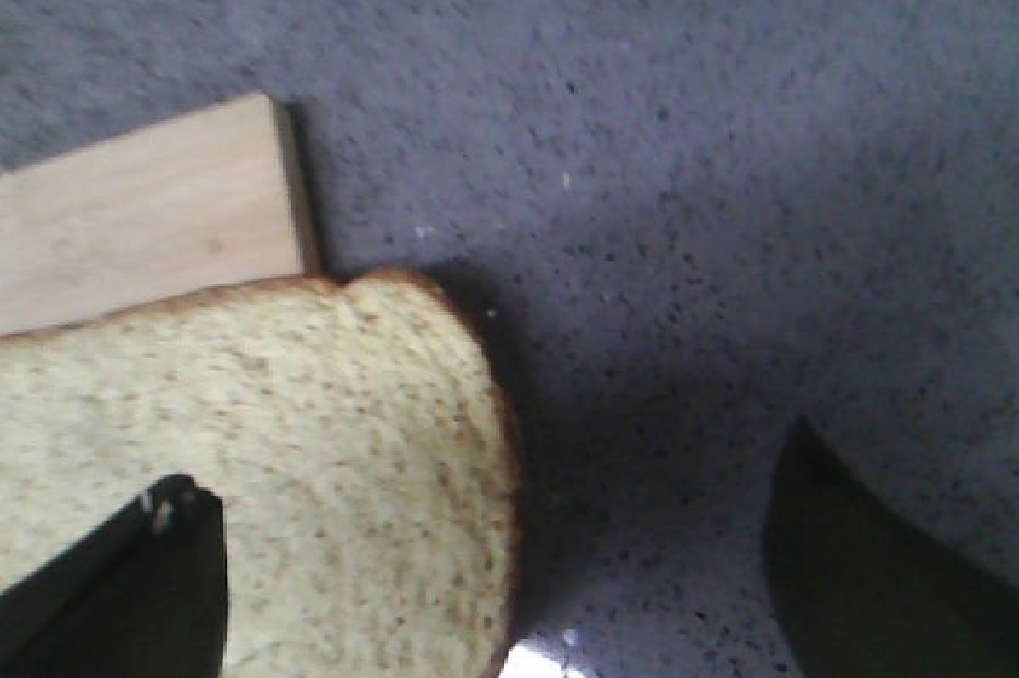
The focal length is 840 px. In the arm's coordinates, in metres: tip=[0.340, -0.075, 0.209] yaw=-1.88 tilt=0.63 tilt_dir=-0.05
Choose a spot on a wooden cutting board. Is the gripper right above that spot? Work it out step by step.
Wooden cutting board: at (188, 203)
Going straight down, the gripper lands at: (567, 520)
Error right in the image ≈ -0.099 m
Error up in the image ≈ 0.088 m
Image right, in the arm's axes = (cos(yaw), sin(yaw)) = (cos(-1.88), sin(-1.88)) = (-0.304, -0.953)
Image up, in the arm's axes = (-sin(yaw), cos(yaw)) = (0.953, -0.304)
Move = error right · image right + error up · image up = -0.099 · (-0.304, -0.953) + 0.088 · (0.953, -0.304) = (0.114, 0.068) m
Target = tip + move = (0.340, -0.075) + (0.114, 0.068) = (0.454, -0.007) m
Length of the move = √(0.114² + 0.068²) = 0.133 m
Lined up (within 0.02 m)? 0.133 ≥ 0.02, so no
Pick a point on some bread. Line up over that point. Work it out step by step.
Bread: at (334, 411)
Going straight down, the gripper lands at: (567, 520)
Error right in the image ≈ -0.050 m
Error up in the image ≈ 0.027 m
Image right, in the arm's axes = (cos(yaw), sin(yaw)) = (cos(-1.88), sin(-1.88)) = (-0.304, -0.953)
Image up, in the arm's axes = (-sin(yaw), cos(yaw)) = (0.953, -0.304)
Move = error right · image right + error up · image up = -0.050 · (-0.304, -0.953) + 0.027 · (0.953, -0.304) = (0.041, 0.039) m
Target = tip + move = (0.340, -0.075) + (0.041, 0.039) = (0.381, -0.036) m
Length of the move = √(0.041² + 0.039²) = 0.057 m
Lined up before the move (within 0.02 m)? 0.057 ≥ 0.02, so no
